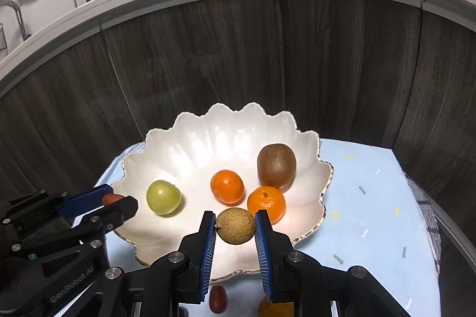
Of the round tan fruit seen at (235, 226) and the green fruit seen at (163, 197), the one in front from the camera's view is the round tan fruit.
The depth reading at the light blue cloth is 24.7cm.
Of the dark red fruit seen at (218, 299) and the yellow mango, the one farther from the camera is the dark red fruit.
